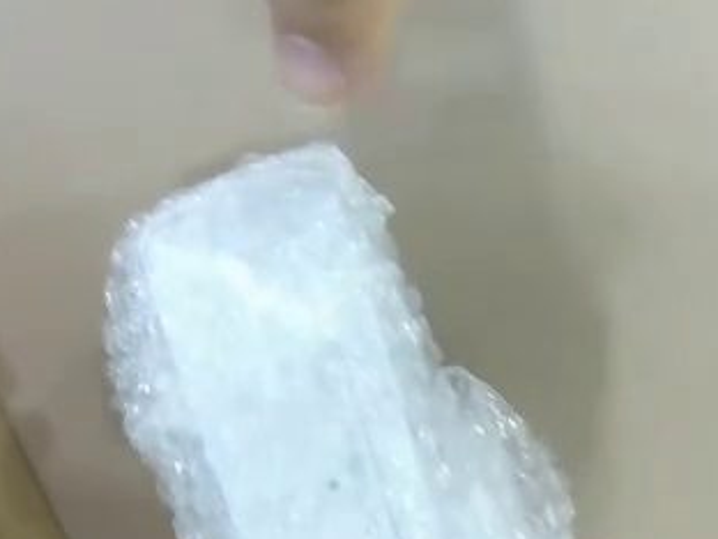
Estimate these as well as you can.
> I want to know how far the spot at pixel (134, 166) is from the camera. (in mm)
That's 250 millimeters.
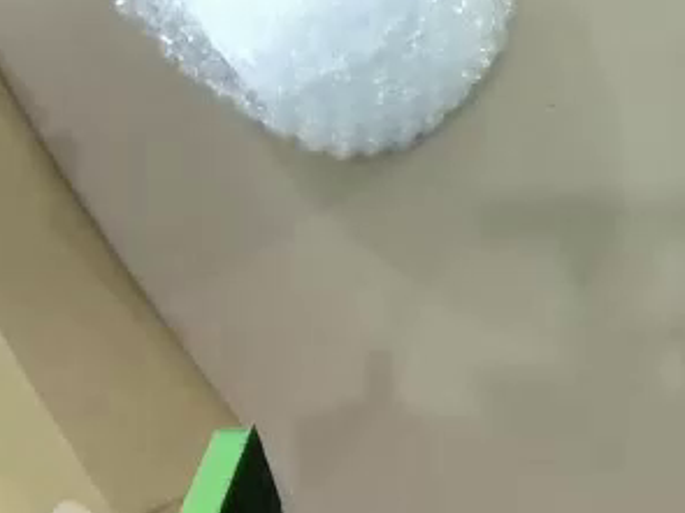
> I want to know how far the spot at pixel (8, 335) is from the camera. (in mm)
That's 200 millimeters.
